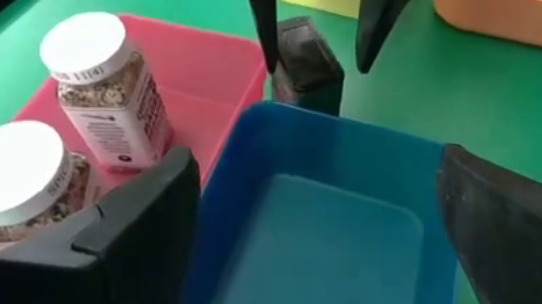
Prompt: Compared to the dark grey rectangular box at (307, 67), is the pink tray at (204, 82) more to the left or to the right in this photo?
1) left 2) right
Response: 1) left

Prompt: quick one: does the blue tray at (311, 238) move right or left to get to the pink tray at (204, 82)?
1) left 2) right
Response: 1) left

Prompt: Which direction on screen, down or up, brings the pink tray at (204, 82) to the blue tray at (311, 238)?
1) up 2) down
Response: 2) down

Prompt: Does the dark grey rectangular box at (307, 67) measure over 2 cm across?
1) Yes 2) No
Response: 1) Yes

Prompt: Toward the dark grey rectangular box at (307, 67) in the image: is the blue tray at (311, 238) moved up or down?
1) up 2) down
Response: 1) up

